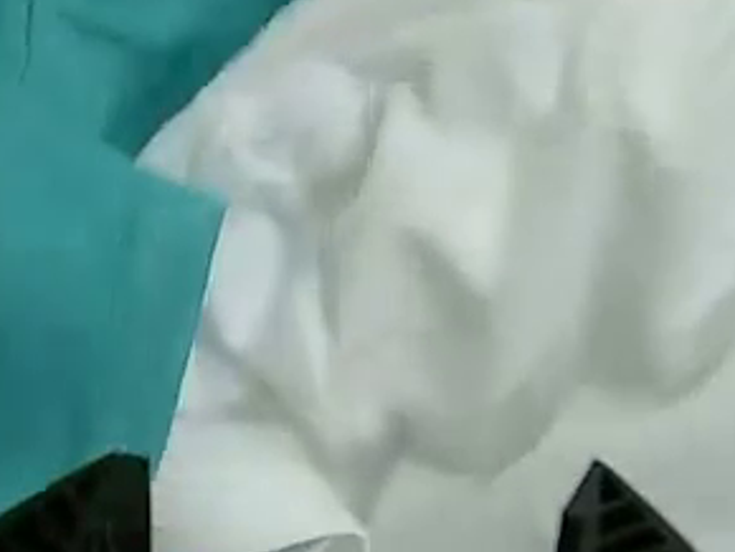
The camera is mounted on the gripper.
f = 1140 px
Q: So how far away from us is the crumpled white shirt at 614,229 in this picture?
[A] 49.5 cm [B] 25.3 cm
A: [B]
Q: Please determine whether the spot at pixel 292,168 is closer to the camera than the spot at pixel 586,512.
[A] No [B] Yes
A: [A]
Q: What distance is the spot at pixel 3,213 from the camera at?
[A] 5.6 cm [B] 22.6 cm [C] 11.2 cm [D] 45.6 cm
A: [B]
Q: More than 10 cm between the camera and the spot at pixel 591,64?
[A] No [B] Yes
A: [B]
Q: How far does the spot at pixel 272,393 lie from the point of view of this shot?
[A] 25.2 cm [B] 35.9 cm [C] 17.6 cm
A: [A]
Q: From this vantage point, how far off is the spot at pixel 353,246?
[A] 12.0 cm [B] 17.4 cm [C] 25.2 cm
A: [C]
